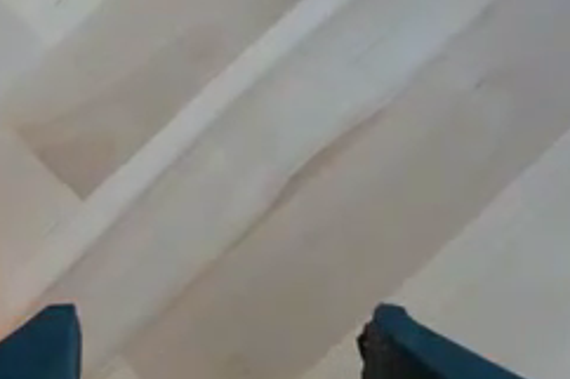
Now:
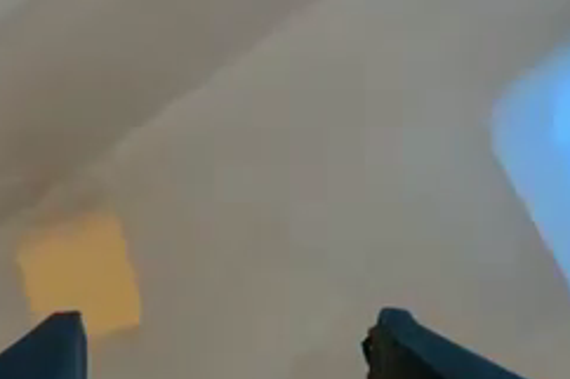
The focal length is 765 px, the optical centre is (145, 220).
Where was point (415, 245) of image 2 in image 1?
out of view
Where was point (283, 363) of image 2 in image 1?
out of view
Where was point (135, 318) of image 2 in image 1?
out of view
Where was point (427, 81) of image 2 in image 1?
out of view
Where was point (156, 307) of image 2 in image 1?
out of view
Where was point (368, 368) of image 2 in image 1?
on the gripper
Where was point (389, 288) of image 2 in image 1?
out of view
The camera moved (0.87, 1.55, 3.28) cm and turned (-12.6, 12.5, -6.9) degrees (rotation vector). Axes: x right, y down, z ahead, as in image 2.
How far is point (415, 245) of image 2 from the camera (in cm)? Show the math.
Same point in image 1: out of view, so can't triangulate
Estimated depth ~ 26.0 cm
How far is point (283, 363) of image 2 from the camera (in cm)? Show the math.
Same point in image 1: out of view, so can't triangulate
Estimated depth ~ 25.8 cm
